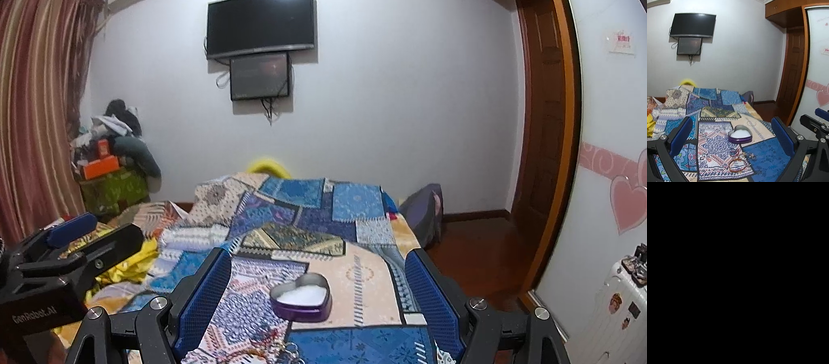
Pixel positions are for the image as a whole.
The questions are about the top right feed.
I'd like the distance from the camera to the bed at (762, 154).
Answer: Approximately 11.1 inches
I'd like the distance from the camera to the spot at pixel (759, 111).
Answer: Approximately 76.4 inches
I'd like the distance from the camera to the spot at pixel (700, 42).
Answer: Approximately 49.5 inches
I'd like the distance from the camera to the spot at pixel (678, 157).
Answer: Approximately 8.0 inches
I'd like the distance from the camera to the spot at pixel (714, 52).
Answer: Approximately 57.9 inches
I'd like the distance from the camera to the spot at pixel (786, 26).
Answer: Approximately 67.7 inches
